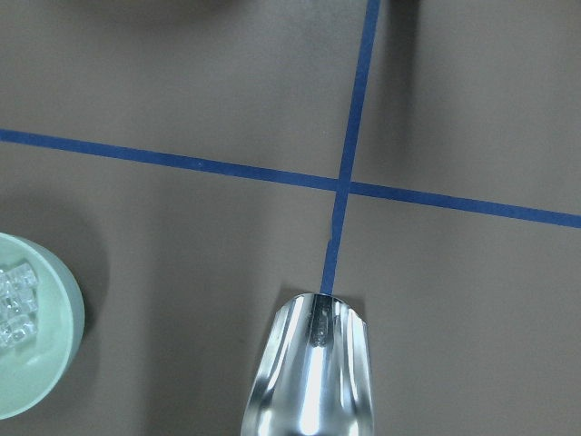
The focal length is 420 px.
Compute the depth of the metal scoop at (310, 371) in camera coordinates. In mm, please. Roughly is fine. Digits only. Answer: 319
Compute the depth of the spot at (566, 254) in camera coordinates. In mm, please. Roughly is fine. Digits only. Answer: 338
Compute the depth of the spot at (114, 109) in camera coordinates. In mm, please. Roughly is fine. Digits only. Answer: 344
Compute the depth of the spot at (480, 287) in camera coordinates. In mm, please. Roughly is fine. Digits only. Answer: 340
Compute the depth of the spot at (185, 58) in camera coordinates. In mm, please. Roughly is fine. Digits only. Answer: 342
